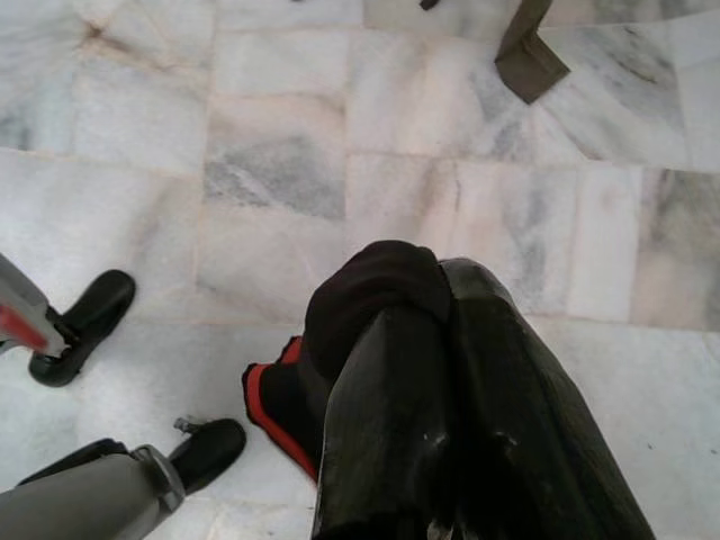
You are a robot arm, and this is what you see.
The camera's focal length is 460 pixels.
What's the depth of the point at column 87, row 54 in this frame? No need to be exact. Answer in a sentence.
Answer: Its depth is about 33 inches.
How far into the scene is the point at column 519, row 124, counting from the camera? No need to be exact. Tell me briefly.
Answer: Approximately 35 inches.
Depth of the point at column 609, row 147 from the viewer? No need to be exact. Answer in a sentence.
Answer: I'd estimate 35 inches.
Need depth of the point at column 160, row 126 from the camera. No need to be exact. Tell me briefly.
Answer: 32 inches, roughly.
